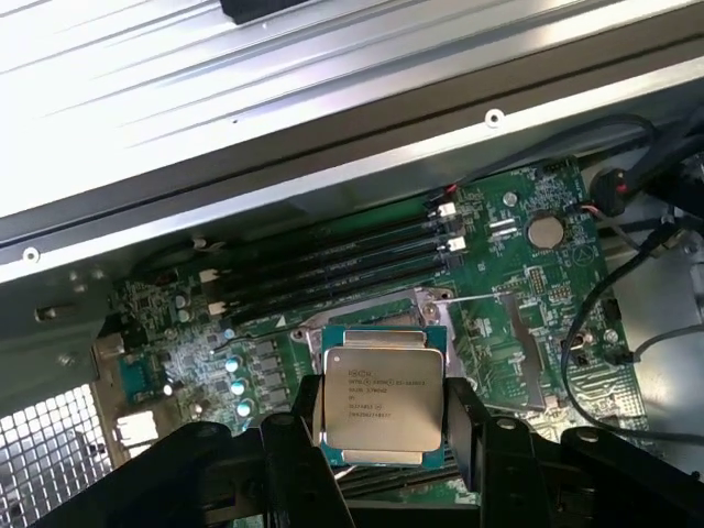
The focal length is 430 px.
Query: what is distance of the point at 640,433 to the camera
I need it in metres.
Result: around 0.246 metres
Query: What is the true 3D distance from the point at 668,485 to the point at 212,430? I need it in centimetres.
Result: around 9.3 centimetres
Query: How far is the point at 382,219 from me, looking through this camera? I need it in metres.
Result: around 0.269 metres
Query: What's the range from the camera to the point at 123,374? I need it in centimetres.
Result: around 27.5 centimetres
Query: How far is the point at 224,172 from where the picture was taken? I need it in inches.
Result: around 4.7 inches
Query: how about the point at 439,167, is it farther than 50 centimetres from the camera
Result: nope
